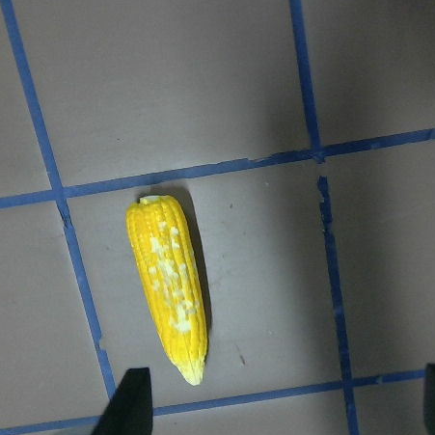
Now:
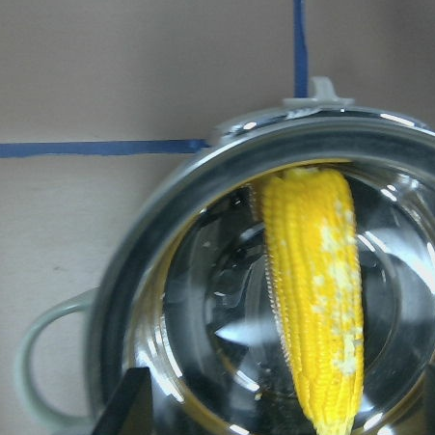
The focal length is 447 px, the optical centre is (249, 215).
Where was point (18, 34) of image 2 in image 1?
out of view
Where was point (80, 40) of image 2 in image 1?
out of view
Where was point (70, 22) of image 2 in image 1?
out of view
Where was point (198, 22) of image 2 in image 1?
out of view
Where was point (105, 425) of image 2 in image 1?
on the gripper
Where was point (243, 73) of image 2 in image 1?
out of view
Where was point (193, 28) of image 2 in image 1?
out of view
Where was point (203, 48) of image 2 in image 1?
out of view
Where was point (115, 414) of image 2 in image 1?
on the gripper
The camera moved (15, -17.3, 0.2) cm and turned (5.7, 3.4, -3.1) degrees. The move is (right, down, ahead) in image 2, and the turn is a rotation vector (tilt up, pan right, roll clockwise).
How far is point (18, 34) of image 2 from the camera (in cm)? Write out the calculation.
Match in image 1: out of view, so can't triangulate
Depth by eye ≈ 31.8 cm
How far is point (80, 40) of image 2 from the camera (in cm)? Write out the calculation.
Match in image 1: out of view, so can't triangulate
Depth by eye ≈ 32.1 cm
